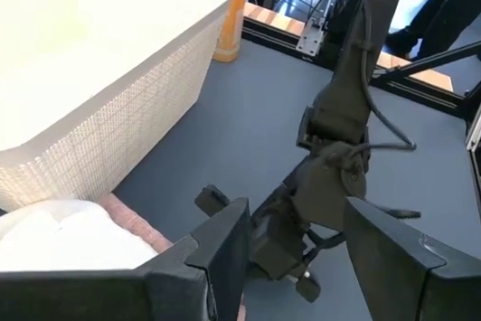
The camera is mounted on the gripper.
**Alignment to the white cloth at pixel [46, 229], two components please: lateral and vertical. Answer in a sentence.**
Centering the claw on the white cloth means moving it 188 mm to the left and 74 mm down.

**how far till the fingertips are even with the white cloth
Answer in a sentence.**
The white cloth lies ahead of the gripper tips, along the gripper axis, by 101 mm.

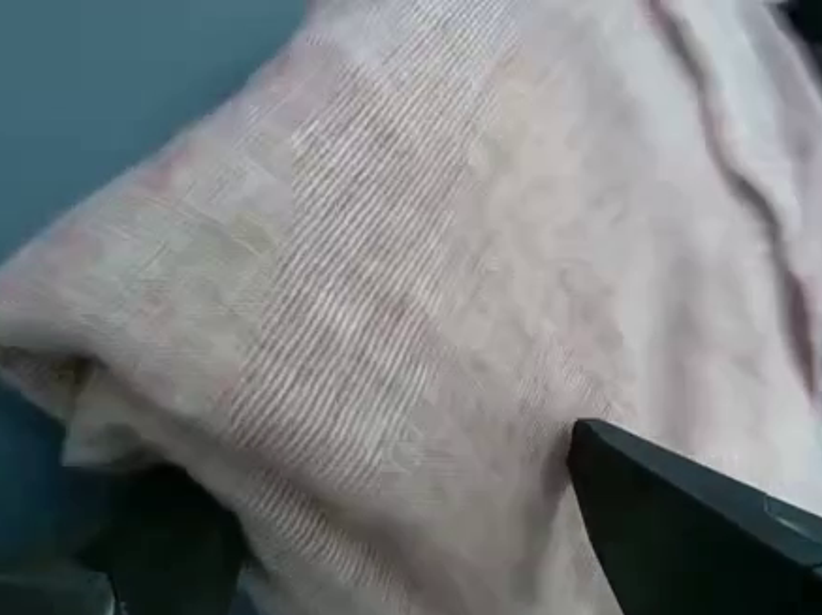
**Alignment to the cloth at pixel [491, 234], two components please: lateral and vertical. Answer in a sentence.**
Centering the claw on the cloth means moving it 14 mm to the right and 37 mm up.

**how far till the fingertips are even with the cloth
Answer in a sentence.**
The cloth lies ahead of the gripper tips, along the gripper axis, by 13 mm.

